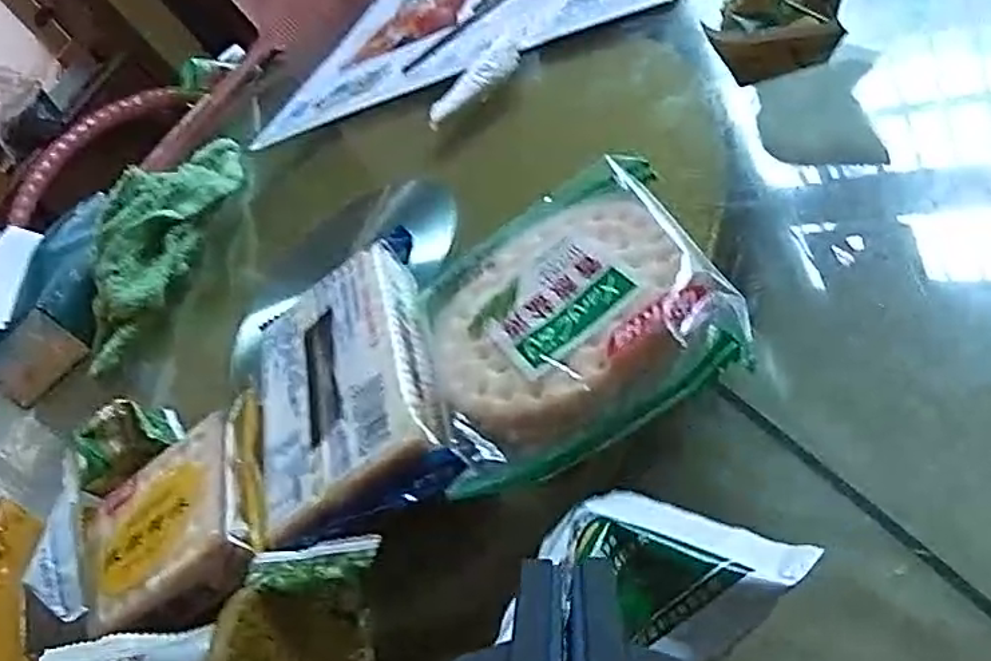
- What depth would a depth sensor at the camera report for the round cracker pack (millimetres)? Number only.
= 202
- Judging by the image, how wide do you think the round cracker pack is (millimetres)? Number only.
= 73
